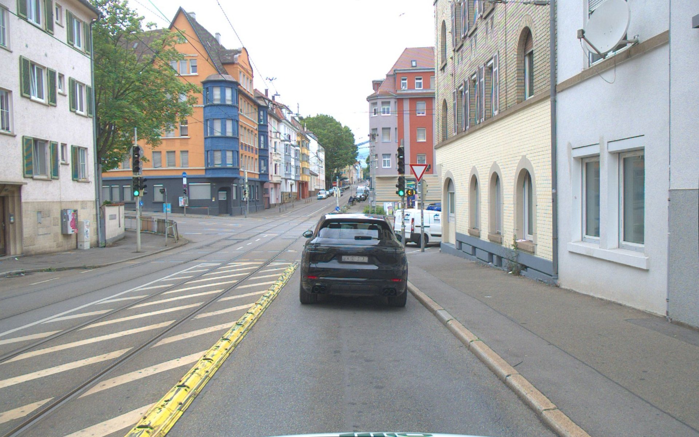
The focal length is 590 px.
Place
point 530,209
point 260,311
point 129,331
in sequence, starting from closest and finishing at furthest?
point 129,331, point 260,311, point 530,209

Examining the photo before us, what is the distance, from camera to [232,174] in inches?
2598

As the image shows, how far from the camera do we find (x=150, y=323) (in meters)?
8.70

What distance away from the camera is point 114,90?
123ft

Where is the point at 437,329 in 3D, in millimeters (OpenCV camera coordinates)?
(1225, 1618, 8718)

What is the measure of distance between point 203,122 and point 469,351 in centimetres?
6287

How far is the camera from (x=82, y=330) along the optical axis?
8.24 metres

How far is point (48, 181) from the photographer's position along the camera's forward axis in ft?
79.6

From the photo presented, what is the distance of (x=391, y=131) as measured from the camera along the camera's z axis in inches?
3070

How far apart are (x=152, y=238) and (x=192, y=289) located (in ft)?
76.3

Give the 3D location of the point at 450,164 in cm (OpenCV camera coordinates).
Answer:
(385, -197, 2387)

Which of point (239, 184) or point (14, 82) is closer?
point (14, 82)

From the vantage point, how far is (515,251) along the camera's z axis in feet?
48.9

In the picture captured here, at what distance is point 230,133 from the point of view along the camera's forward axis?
2599 inches

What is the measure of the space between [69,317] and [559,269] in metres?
9.17

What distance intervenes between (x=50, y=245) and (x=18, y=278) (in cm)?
816

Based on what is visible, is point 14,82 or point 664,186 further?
point 14,82

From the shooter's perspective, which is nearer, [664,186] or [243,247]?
[664,186]

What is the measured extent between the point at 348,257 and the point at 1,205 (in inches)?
687

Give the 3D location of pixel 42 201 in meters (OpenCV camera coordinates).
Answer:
(-12.59, -0.53, 23.64)

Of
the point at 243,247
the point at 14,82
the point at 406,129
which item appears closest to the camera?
the point at 14,82

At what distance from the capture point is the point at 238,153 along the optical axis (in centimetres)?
6759

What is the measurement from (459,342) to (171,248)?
2259 cm
